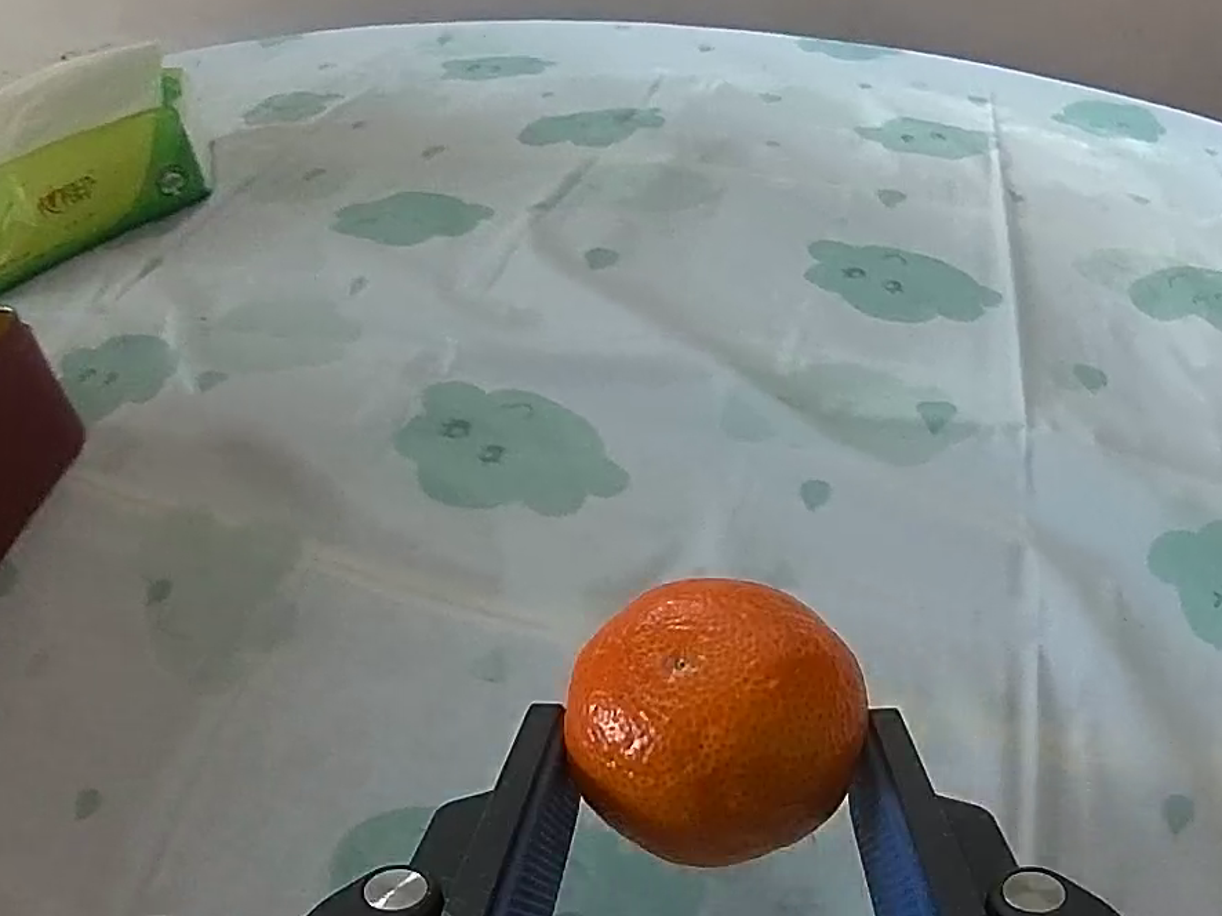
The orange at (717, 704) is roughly 3.7 cm across.
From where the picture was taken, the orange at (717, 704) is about 9.9 cm away.
